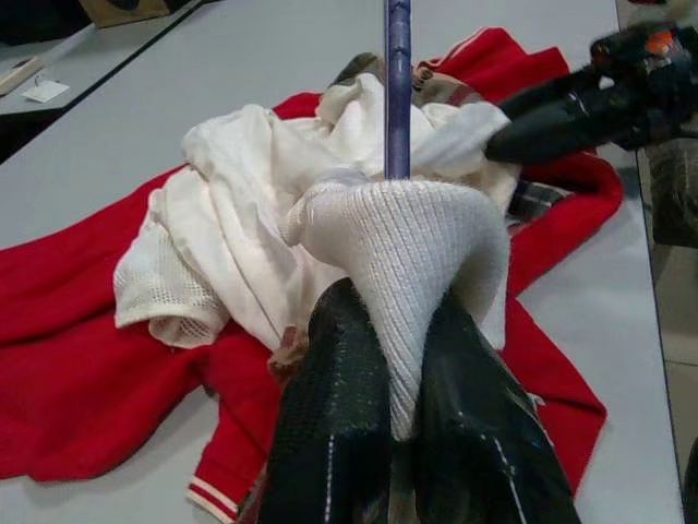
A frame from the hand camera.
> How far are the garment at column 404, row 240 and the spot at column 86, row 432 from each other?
~10.2 inches
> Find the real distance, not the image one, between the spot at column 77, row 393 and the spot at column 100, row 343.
I'd say 1.3 inches.
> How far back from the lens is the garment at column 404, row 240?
Estimated at 2.5 inches.
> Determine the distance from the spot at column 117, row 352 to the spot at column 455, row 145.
My estimate is 9.1 inches.
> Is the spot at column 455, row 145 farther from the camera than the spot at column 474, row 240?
yes
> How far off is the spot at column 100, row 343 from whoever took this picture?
The camera is 11.0 inches from the spot at column 100, row 343.
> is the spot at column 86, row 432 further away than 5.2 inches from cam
yes
